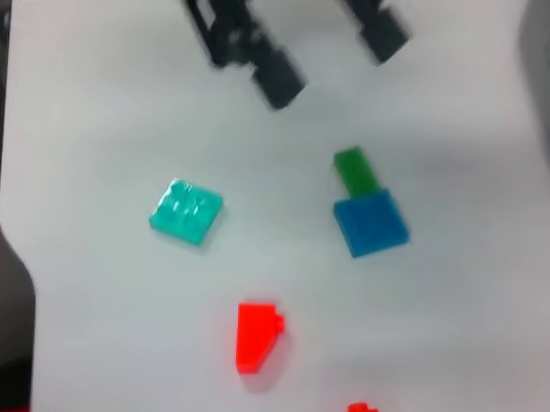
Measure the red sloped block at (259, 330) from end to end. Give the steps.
Real size ~ 3.2 cm
Edge pixels: (257, 370), (261, 304)
Apparent size = sqrt((261 - 257)**2 + (370 - 304)**2) = 66 px
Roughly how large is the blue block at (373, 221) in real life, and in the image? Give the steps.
Real size ~ 3.3 cm
Edge pixels: (342, 231), (400, 214)
Apparent size = sqrt((400 - 342)**2 + (231 - 214)**2) = 60 px
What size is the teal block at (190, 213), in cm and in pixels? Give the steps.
Real size ~ 3.3 cm
Edge pixels: (161, 199), (211, 224)
Apparent size = sqrt((211 - 161)**2 + (224 - 199)**2) = 56 px
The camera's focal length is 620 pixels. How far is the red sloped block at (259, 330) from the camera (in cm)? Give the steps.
Depth = focal length * real size / apparent size = 620 * 3.2 / 66 = 30.1 cm
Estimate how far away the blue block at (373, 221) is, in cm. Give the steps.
Depth = focal length * real size / apparent size = 620 * 3.3 / 60 = 34.1 cm
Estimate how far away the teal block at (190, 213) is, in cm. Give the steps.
Depth = focal length * real size / apparent size = 620 * 3.3 / 56 = 36.5 cm
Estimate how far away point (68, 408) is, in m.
0.31
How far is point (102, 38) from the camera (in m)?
0.43
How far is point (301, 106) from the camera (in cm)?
38.9
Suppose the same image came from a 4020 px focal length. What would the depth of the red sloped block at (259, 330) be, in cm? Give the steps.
Depth = focal length * real size / apparent size = 4020 * 3.2 / 66 = 194.9 cm
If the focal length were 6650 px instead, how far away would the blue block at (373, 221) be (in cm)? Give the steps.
Depth = focal length * real size / apparent size = 6650 * 3.3 / 60 = 365.8 cm
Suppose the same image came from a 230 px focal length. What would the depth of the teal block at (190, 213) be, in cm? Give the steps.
Depth = focal length * real size / apparent size = 230 * 3.3 / 56 = 13.6 cm
